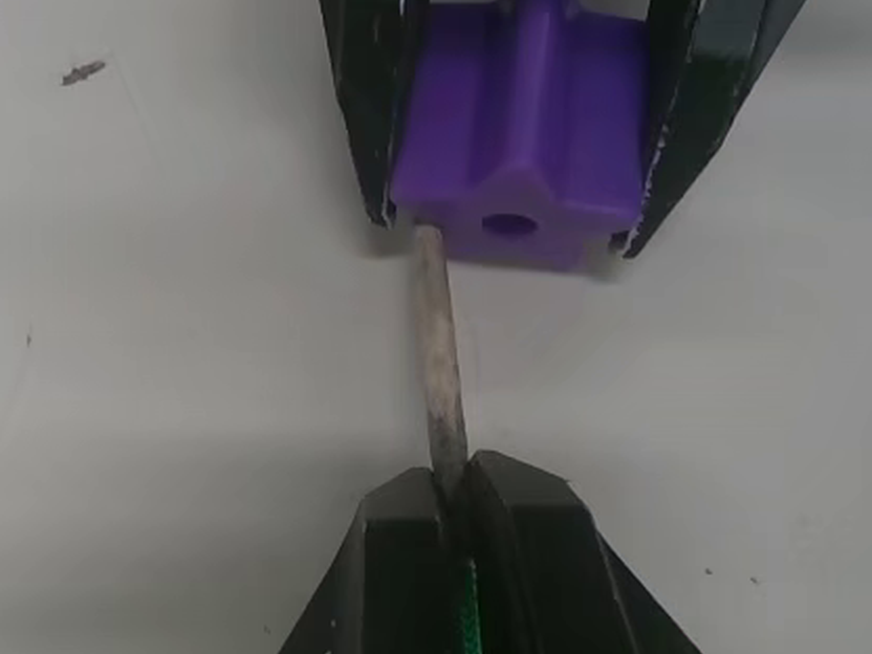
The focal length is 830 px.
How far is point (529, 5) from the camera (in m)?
0.099
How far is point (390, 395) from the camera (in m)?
0.116
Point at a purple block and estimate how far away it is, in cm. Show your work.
Location: (529, 99)
Edge pixels: (412, 97), (641, 124)
Apparent span = sqrt((641 - 412)^2 + (124 - 97)^2) = 231 px
Real span: about 2.8 cm
Depth = focal length * real span / apparent span = 830 * 2.8 / 231 = 10.1 cm
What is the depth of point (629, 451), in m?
0.113
